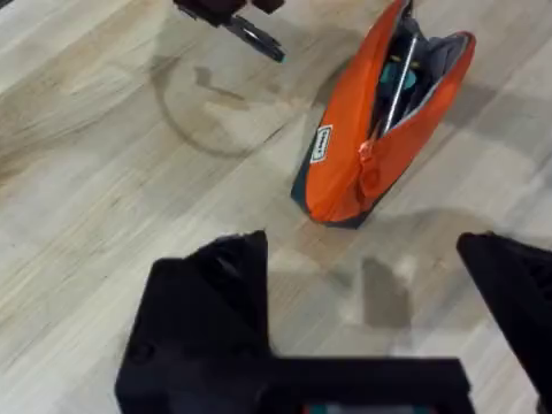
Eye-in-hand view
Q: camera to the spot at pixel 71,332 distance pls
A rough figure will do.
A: around 38 cm
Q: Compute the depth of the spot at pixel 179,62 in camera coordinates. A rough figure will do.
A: around 46 cm
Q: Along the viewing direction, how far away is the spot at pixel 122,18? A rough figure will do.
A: around 47 cm
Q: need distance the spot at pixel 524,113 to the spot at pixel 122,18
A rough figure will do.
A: around 46 cm
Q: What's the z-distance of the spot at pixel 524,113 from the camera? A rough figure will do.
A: around 47 cm
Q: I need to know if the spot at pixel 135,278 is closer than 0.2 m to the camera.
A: no
